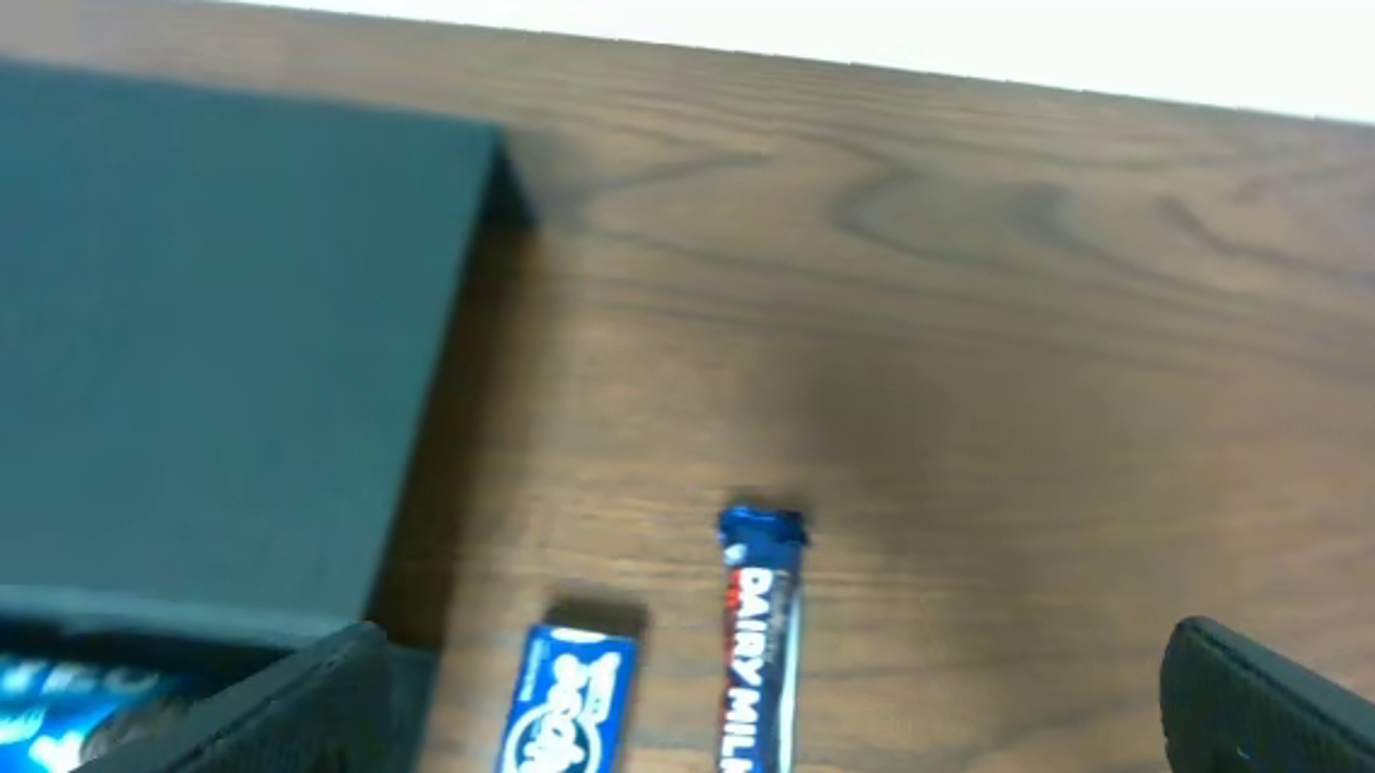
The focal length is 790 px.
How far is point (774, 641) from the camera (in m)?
0.280
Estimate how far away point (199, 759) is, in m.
0.067
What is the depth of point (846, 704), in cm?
30.0
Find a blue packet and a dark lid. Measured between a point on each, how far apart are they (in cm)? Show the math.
Blue packet: at (557, 764), depth: about 26.4 cm
Dark lid: at (238, 228), depth: about 25.8 cm
Offset across the image: about 20.9 cm
Depth offset = 26.4 - 25.8 = 0.6 cm
Straight-line distance = sqrt(offset across the image^2 + depth offset^2) = sqrt(20.9^2 + 0.6^2) = 20.9 cm
